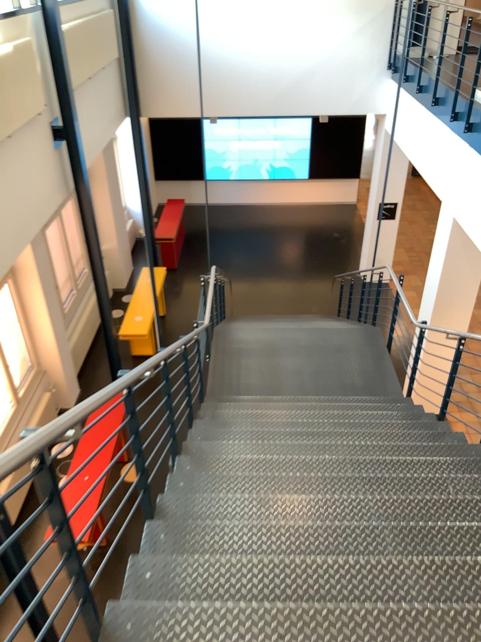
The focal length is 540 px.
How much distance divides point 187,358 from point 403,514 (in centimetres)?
233

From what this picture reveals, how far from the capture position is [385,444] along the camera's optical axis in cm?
391

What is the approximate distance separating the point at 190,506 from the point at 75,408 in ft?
5.37

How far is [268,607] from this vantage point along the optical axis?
1920 mm

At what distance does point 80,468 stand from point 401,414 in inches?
139

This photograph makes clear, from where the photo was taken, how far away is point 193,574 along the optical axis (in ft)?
7.17

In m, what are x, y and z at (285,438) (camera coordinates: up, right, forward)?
(-0.94, 0.35, 4.07)

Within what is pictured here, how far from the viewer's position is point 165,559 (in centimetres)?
231

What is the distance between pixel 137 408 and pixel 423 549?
152 cm

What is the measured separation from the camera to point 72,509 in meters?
1.75

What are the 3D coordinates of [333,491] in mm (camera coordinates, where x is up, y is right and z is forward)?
(-990, 524, 3006)

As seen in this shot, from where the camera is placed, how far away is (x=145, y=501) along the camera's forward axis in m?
2.69

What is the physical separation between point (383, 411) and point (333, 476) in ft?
5.76

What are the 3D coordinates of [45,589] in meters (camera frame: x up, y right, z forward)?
(-0.77, -0.55, 1.51)

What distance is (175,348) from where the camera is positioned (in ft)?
13.2

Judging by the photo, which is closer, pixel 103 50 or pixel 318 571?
pixel 318 571

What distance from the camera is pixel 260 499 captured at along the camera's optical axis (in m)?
2.91

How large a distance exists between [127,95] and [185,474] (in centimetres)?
220

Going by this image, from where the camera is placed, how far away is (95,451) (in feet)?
6.46
